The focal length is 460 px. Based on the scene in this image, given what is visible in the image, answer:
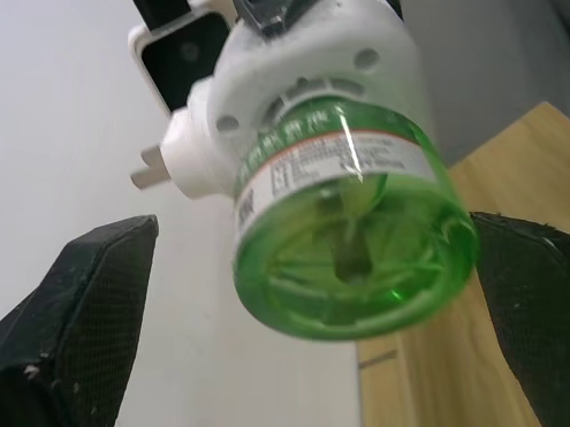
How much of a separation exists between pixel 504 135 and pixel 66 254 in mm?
559

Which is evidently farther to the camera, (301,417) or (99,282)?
(301,417)

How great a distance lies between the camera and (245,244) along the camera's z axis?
8.2 centimetres

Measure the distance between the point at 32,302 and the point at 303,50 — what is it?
0.240 feet

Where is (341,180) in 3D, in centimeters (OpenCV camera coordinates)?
(0.9, -0.6, 7.7)

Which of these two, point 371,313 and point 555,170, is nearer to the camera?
point 371,313

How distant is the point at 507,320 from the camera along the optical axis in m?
0.089

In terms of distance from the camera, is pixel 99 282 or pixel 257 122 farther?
pixel 257 122

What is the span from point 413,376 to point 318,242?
0.359m

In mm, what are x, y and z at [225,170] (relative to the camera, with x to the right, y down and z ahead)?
(-16, -11, 118)

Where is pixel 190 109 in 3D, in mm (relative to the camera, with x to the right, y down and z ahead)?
(-26, -28, 123)

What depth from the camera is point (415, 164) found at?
83 mm

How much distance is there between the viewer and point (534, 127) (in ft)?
1.651

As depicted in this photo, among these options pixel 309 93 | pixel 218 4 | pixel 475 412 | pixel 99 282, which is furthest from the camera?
pixel 475 412

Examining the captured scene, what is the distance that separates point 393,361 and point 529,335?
370mm

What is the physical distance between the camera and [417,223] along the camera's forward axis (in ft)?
0.267

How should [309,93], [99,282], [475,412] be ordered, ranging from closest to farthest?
[99,282] → [309,93] → [475,412]

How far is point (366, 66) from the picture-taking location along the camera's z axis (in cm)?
10.5

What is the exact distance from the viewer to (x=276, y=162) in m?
0.086

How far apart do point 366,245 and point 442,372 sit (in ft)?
1.123

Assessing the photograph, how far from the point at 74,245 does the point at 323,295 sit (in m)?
0.047

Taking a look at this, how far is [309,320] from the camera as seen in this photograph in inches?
3.70

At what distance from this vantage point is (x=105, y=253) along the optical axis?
7.5 cm
